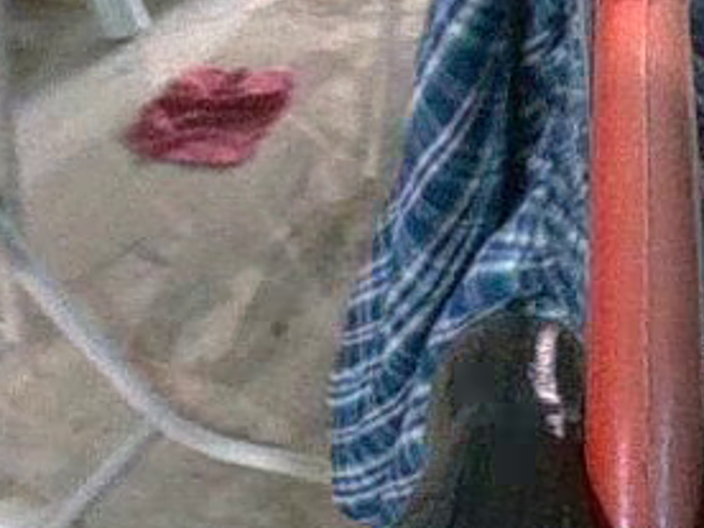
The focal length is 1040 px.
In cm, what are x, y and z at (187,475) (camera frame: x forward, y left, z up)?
(110.4, 16.4, -21.8)

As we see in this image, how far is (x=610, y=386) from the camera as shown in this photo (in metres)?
0.070

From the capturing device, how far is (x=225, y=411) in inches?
45.61

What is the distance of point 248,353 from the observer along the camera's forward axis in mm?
1224

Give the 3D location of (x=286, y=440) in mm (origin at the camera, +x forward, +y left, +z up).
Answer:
(1111, 65, -185)

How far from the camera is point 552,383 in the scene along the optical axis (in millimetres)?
77

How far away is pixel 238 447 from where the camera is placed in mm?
1017

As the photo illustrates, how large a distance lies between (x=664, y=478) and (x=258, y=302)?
1.230 meters

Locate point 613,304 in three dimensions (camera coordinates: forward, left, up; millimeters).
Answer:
(74, -19, -3)

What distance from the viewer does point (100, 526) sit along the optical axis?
107.7 centimetres

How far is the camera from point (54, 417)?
1204 millimetres

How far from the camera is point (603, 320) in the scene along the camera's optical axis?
0.243ft

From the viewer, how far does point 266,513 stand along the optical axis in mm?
1048
